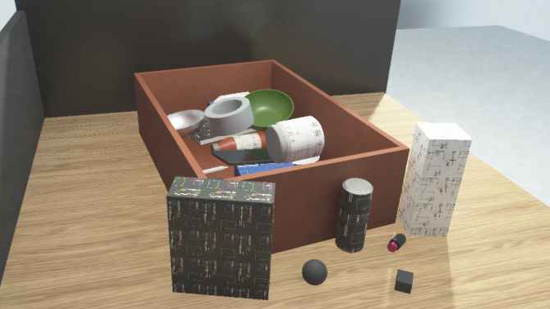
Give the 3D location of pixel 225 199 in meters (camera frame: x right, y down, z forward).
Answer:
(-0.072, 0.065, 0.695)

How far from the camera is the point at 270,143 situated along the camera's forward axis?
3.261ft

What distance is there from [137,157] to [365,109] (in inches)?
28.82

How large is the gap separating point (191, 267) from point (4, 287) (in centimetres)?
31.4

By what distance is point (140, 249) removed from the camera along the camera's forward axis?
0.872m

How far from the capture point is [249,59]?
1.478 meters

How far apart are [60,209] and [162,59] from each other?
1.936 ft

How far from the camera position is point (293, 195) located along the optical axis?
84.1 cm

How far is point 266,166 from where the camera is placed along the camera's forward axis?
3.331 ft

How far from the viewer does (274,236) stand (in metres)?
0.865

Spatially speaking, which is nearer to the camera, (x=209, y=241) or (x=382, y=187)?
(x=209, y=241)

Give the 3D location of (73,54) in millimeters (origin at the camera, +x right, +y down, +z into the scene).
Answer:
(-558, -279, 1311)

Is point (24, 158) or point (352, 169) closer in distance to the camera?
point (352, 169)

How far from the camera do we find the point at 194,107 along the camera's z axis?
4.369 ft

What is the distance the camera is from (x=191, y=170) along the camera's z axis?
0.815m

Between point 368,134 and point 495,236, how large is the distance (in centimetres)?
31.4

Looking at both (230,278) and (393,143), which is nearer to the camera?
(230,278)
